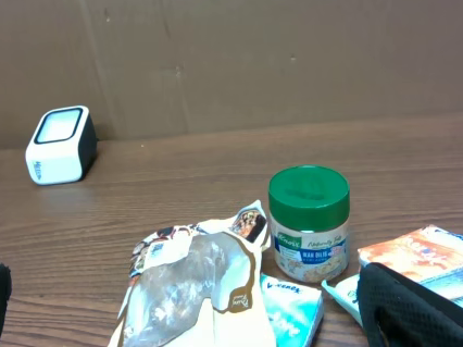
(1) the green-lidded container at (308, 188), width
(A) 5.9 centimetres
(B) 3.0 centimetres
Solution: A
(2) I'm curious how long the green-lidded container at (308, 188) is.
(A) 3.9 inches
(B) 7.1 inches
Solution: A
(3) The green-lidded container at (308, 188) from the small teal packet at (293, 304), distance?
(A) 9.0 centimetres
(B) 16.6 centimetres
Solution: A
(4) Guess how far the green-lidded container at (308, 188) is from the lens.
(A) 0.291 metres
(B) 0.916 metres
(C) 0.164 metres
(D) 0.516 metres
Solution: A
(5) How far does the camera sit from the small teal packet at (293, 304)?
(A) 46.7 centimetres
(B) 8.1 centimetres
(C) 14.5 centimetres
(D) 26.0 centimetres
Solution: D
